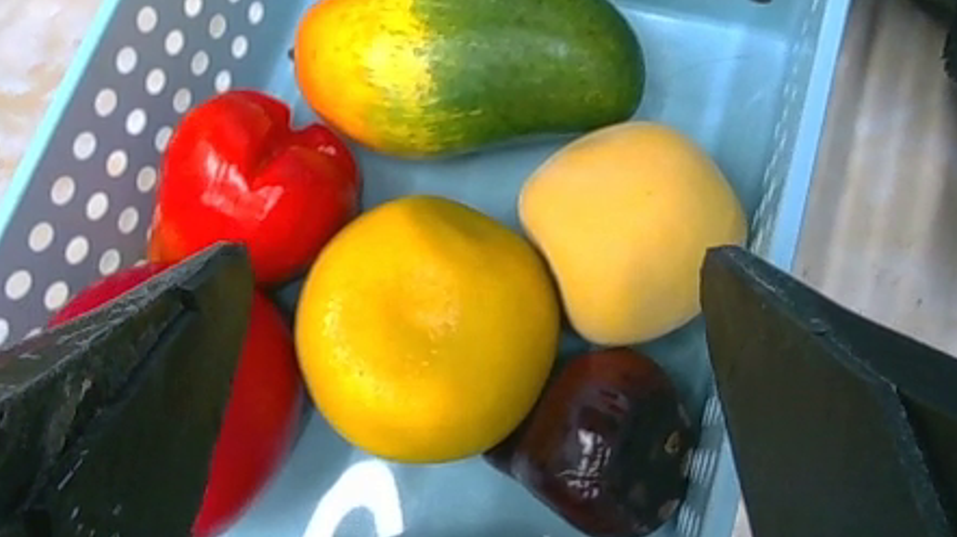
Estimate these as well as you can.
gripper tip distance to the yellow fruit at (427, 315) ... 0.084 meters
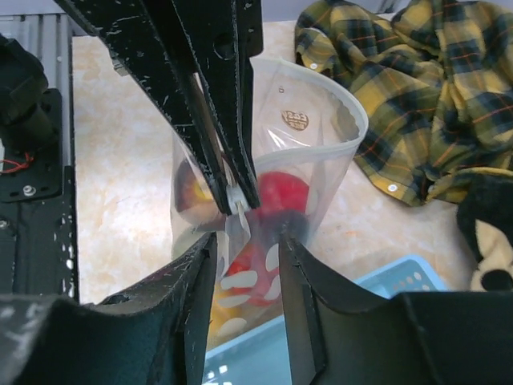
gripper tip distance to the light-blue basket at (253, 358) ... 0.253 meters
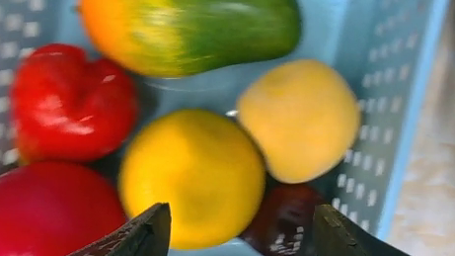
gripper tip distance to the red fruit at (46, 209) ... 0.101 meters
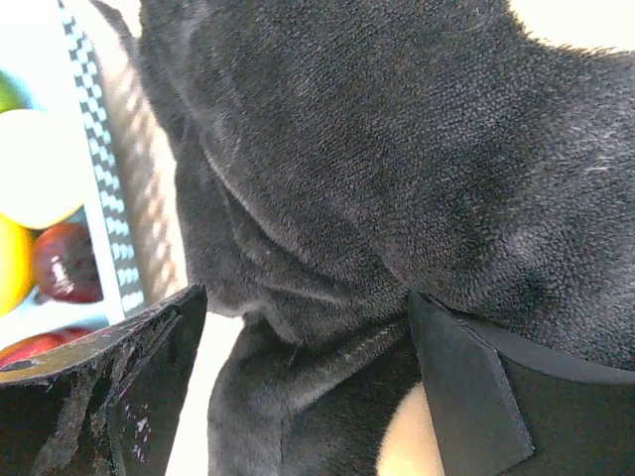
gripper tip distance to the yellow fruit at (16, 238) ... 0.177 meters
